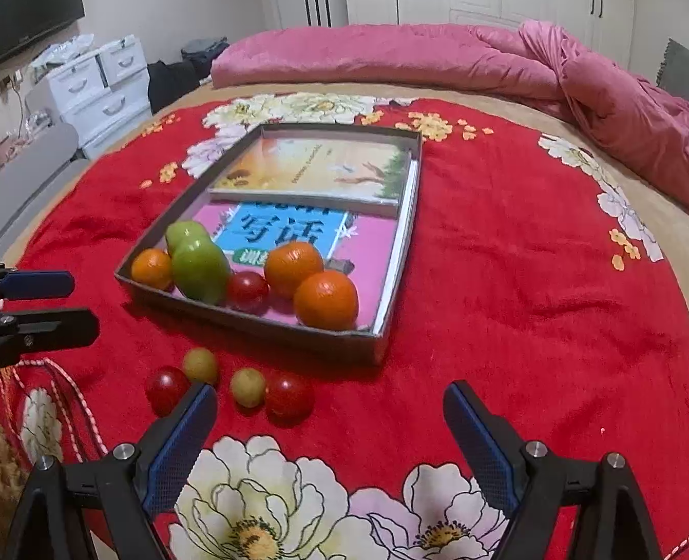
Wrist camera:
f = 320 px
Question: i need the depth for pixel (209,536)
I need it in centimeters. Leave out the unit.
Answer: 12.2

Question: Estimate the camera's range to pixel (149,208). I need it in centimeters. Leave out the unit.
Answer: 31.9

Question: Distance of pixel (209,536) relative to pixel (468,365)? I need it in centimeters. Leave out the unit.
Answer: 19.0

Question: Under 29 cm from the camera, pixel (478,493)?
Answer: Yes.

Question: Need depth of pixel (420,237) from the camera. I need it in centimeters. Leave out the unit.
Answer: 26.0

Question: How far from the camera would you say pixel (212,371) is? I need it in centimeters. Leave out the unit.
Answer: 18.4

